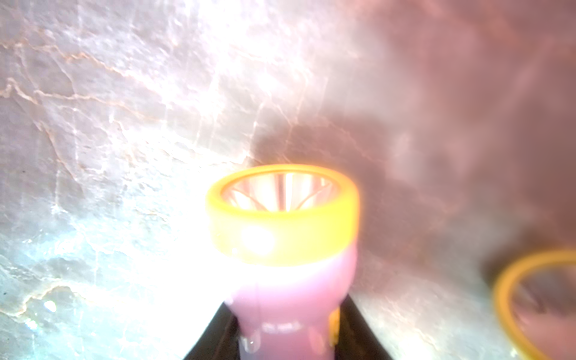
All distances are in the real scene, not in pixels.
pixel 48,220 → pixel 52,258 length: 2.0 centimetres.
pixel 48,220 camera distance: 10.1 centimetres.
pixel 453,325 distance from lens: 9.6 centimetres.
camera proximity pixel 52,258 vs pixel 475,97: Pixel 475,97.
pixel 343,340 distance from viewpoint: 6.4 centimetres.
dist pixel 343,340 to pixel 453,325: 7.1 centimetres.
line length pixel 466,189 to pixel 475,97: 3.3 centimetres.
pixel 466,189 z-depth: 8.2 centimetres.
